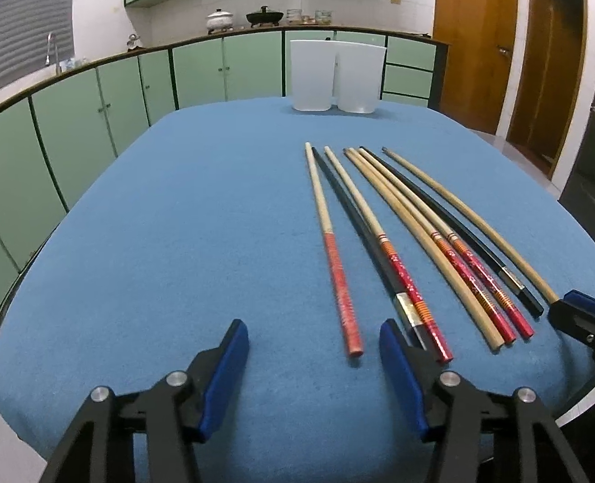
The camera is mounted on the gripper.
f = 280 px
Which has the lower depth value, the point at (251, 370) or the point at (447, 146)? The point at (251, 370).
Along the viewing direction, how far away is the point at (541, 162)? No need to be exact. 181 cm.
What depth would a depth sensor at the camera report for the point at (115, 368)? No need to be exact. 10 cm.
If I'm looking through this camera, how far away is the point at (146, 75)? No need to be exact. 152 cm.
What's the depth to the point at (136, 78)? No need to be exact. 143 cm.
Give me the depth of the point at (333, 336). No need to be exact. 12 cm.
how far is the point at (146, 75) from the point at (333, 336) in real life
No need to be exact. 219 cm.
